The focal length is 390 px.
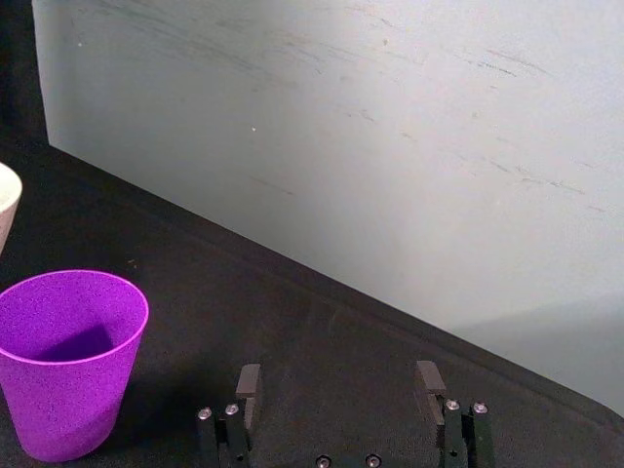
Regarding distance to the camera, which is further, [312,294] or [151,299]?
[312,294]

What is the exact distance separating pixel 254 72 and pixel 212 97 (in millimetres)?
101

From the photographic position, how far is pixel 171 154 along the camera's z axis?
0.796 meters

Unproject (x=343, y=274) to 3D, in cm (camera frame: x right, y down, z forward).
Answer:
(6.5, 8.0, 77.3)

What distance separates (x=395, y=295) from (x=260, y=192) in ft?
1.097

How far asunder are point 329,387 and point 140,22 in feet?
2.437

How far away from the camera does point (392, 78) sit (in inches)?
24.21

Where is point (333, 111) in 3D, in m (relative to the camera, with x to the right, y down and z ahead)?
(0.039, -0.212, 0.662)

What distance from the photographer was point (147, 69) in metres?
0.744

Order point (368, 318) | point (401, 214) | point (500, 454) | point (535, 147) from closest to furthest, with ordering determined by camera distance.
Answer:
point (500, 454)
point (368, 318)
point (535, 147)
point (401, 214)

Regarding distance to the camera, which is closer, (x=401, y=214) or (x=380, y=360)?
(x=380, y=360)

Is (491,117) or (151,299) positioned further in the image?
(491,117)

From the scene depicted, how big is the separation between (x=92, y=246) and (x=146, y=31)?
1.780 ft

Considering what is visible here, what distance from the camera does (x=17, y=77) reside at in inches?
28.29

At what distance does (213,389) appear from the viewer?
0.917 ft

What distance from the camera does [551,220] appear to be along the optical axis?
24.23 inches

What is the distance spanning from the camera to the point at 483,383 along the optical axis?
0.358 m

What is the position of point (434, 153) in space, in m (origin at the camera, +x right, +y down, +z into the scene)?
(0.204, -0.134, 0.635)

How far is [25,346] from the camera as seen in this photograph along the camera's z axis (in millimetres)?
192

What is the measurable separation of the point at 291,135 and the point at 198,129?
7.71 inches

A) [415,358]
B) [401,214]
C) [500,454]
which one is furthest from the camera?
[401,214]

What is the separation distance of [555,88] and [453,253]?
0.978ft

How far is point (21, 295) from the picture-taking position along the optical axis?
0.182 metres
